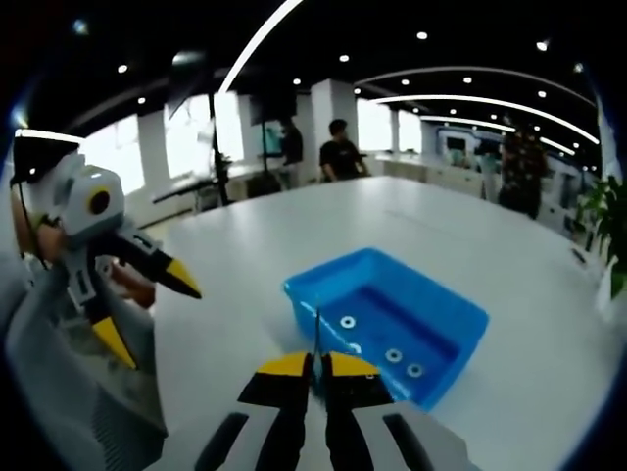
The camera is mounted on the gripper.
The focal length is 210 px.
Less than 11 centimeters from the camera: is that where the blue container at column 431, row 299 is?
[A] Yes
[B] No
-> [B]
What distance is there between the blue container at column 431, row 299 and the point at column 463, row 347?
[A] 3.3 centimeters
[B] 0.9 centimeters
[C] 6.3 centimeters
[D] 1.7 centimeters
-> [C]
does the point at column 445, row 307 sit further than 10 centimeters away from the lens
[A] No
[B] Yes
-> [B]
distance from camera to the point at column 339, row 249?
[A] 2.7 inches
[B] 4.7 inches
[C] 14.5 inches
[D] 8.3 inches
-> [C]
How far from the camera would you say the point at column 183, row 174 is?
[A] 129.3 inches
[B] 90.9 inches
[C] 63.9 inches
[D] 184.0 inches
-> [A]
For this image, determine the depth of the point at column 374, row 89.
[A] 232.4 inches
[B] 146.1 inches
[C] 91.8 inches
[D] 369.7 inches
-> [B]
